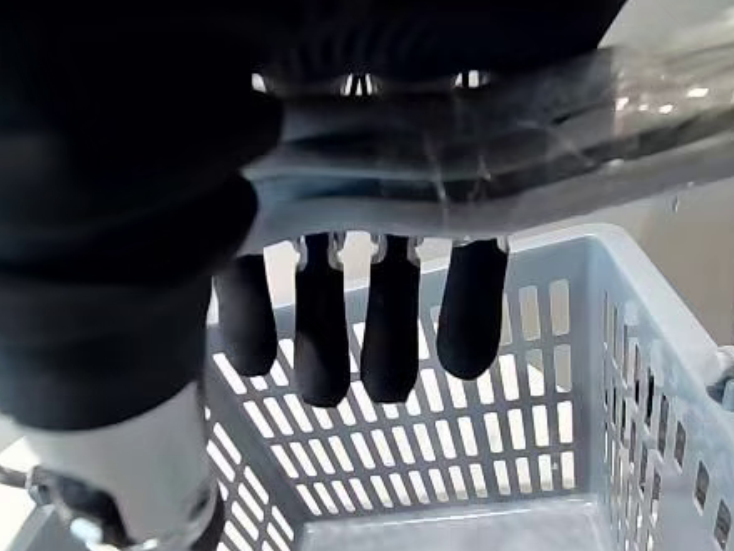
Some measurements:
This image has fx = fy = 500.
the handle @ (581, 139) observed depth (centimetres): 8
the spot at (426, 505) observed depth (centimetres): 38
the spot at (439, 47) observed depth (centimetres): 7
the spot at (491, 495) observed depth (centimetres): 38
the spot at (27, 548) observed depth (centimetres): 19
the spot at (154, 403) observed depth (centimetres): 6
